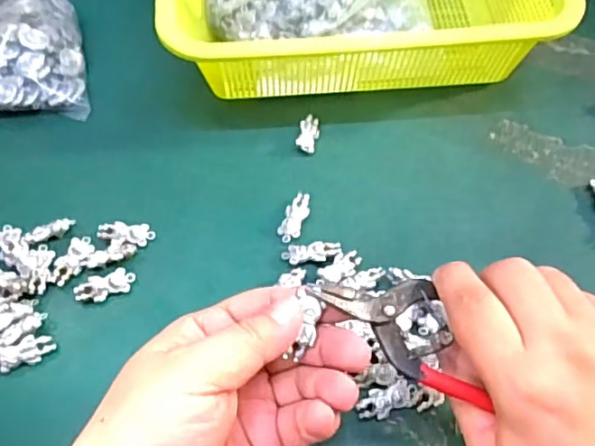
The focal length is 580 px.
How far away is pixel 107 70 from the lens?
0.44 meters

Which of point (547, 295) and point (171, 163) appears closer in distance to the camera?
point (547, 295)

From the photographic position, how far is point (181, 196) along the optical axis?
37.5 centimetres

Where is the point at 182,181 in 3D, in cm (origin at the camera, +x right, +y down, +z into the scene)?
(-7.6, -2.7, 38.2)

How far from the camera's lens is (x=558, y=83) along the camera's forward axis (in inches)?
16.56

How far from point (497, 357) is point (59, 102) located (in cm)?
33.9

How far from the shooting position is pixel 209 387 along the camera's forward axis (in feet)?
0.69

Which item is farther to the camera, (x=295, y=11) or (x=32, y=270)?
(x=295, y=11)

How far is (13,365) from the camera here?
0.32 meters

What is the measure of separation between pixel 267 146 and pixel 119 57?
0.489ft

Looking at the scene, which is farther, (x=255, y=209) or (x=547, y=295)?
(x=255, y=209)

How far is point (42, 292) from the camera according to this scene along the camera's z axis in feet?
1.11

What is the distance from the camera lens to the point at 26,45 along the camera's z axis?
0.41 meters

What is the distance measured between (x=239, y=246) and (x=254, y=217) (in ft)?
0.07

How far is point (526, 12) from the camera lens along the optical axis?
40.0 centimetres

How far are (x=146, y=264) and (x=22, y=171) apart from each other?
118mm

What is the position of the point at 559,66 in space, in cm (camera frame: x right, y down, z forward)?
(19.4, -11.6, 43.0)

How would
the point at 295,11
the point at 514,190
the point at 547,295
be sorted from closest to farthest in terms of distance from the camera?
1. the point at 547,295
2. the point at 514,190
3. the point at 295,11

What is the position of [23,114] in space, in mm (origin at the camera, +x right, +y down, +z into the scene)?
(-197, -78, 416)

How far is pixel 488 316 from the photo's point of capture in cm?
22.9

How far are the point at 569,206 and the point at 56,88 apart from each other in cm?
35.9

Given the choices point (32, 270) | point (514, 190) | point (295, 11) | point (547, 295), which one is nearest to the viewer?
point (547, 295)

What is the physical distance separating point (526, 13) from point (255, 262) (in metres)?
0.25
